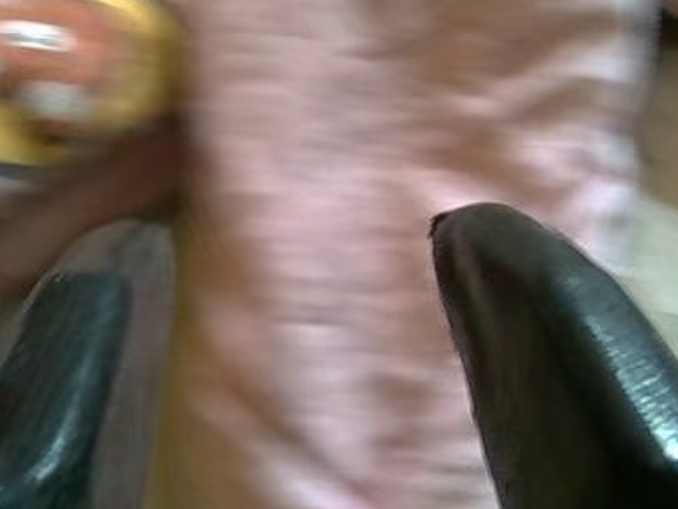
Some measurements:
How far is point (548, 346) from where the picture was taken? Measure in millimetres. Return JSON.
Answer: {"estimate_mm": 66}
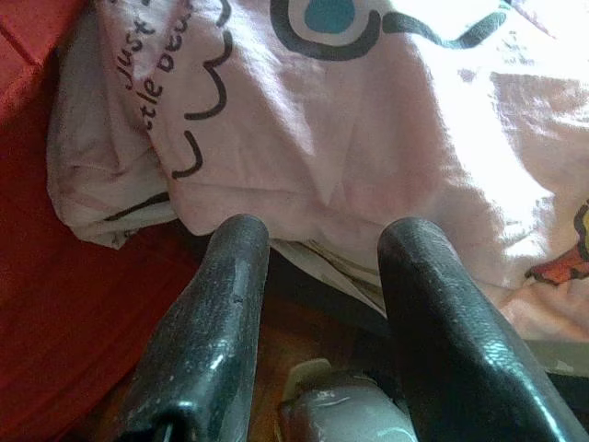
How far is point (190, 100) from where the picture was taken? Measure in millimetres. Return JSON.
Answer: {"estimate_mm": 217}
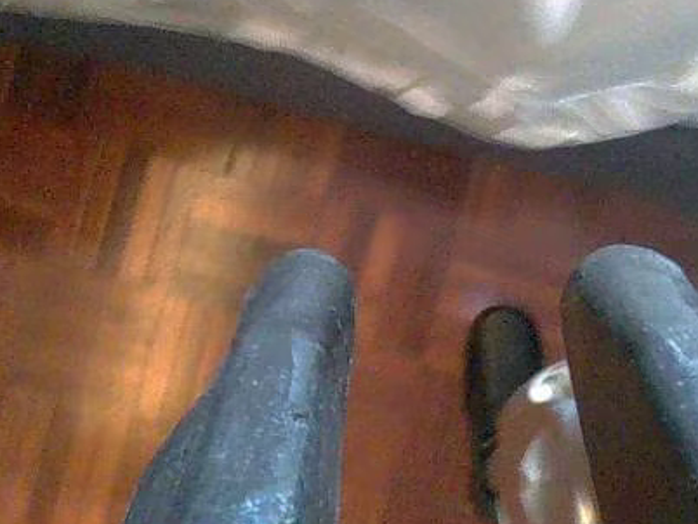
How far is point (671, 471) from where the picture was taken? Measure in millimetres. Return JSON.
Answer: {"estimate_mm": 63}
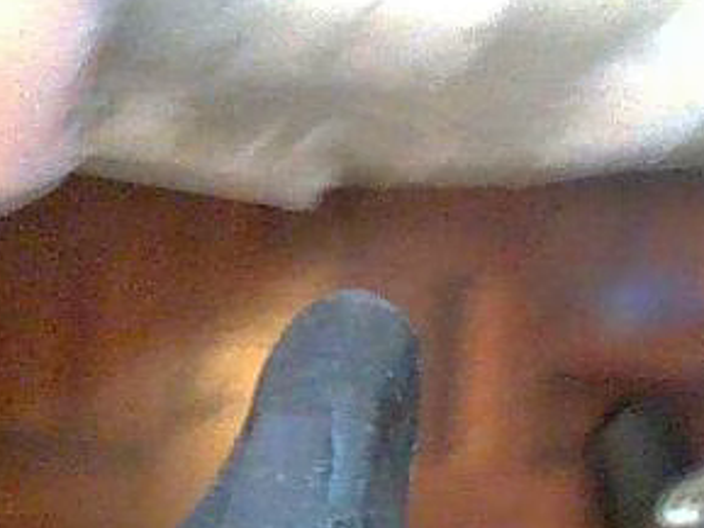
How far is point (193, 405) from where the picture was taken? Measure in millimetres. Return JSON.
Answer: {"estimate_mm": 687}
